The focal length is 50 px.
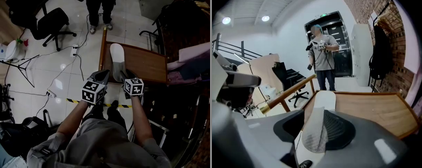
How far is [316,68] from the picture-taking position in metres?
1.038

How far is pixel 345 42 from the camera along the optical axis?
185.8cm

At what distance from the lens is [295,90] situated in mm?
235

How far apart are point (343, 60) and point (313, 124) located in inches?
107.80

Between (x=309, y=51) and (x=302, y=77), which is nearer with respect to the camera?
(x=309, y=51)

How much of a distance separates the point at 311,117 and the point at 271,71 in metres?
2.608

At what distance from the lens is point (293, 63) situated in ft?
10.762

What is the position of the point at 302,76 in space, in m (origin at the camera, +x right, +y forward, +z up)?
(-0.970, 3.446, 0.507)

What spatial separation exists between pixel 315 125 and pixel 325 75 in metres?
1.017

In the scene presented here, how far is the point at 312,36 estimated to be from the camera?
89.07 inches

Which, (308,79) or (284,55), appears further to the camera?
(284,55)

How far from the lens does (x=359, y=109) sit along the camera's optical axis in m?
0.197

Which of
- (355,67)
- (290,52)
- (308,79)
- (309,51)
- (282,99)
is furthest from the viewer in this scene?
(290,52)

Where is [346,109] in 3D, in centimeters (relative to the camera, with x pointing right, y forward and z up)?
(14.1, 21.8, -12.0)

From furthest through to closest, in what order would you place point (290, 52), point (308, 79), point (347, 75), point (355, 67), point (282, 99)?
point (290, 52), point (347, 75), point (355, 67), point (308, 79), point (282, 99)

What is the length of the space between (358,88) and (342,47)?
1.932 metres

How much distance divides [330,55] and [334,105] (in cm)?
88.8

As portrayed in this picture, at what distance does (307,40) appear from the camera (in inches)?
90.28

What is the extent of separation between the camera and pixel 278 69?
1.025 m

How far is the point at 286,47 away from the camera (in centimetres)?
289.2

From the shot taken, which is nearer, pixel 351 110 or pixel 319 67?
pixel 351 110

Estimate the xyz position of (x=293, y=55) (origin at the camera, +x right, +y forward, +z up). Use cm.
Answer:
(-153.4, 299.6, 190.7)

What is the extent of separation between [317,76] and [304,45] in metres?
2.463
